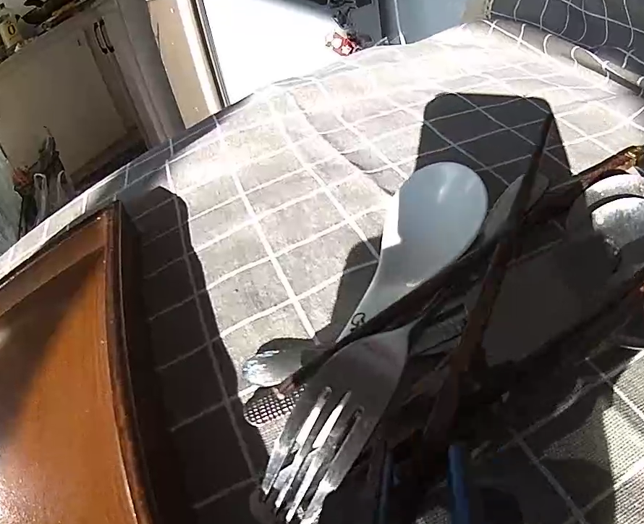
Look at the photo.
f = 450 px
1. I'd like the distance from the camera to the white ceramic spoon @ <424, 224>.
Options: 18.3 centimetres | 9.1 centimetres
18.3 centimetres
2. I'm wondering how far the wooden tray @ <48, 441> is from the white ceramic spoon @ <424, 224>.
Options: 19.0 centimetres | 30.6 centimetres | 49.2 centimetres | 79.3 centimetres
19.0 centimetres
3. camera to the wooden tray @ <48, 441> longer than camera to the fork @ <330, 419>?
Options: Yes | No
Yes
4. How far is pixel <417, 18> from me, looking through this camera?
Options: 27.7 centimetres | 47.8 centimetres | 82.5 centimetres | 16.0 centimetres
82.5 centimetres
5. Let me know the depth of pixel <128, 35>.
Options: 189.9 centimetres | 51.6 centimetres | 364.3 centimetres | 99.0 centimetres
99.0 centimetres
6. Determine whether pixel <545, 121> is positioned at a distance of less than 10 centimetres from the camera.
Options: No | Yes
No
